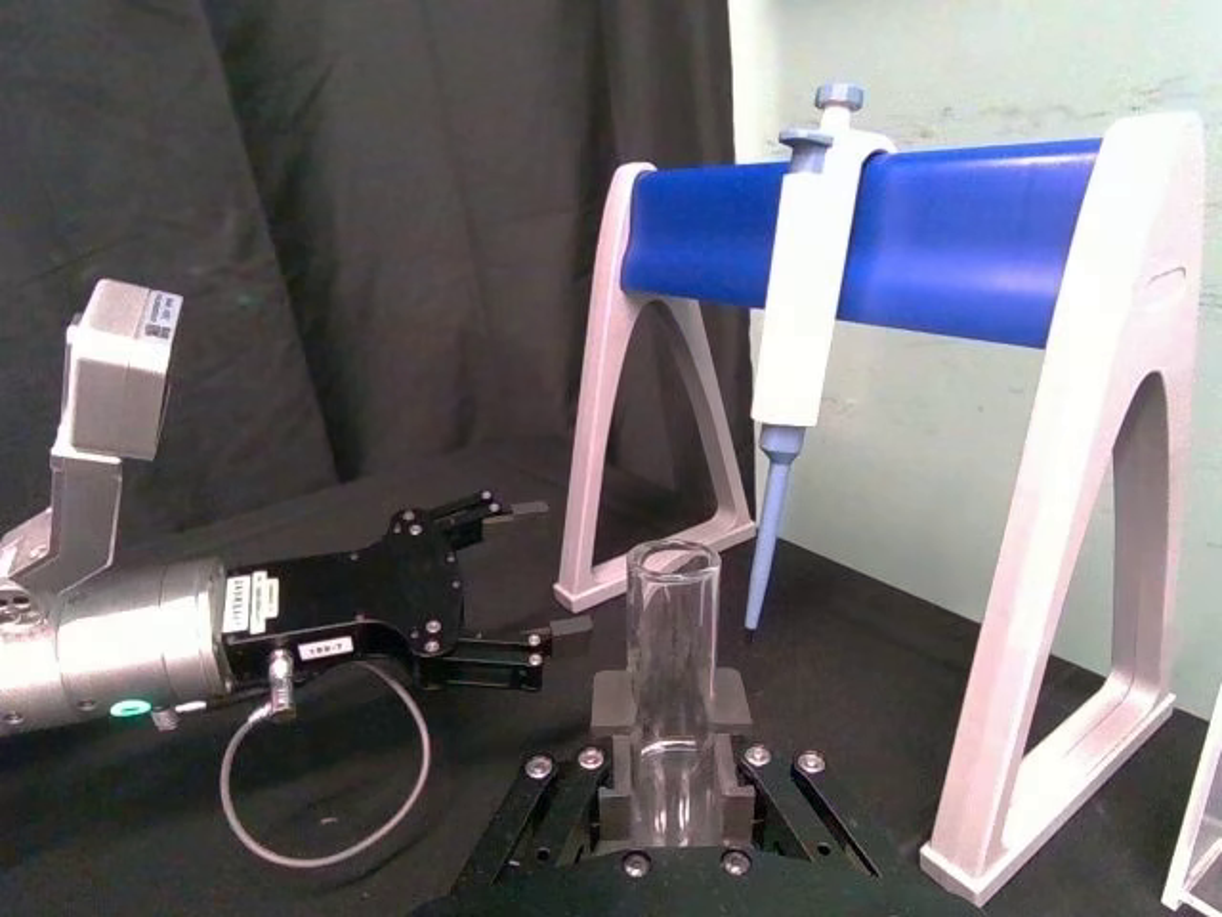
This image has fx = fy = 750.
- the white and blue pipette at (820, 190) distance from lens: 12 in.
